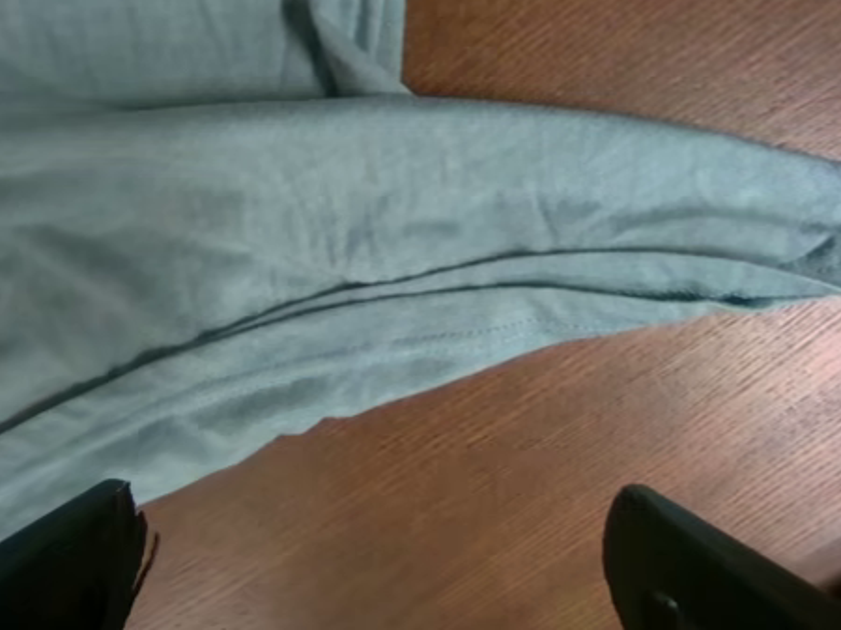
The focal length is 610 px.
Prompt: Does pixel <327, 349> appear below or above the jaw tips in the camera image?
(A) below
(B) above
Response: B

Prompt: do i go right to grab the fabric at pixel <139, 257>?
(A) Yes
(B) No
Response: B

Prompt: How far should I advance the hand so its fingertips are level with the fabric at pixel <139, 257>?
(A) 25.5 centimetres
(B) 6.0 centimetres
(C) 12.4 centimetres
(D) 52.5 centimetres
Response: C

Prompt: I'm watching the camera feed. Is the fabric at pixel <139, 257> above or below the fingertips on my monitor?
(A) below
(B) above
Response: B

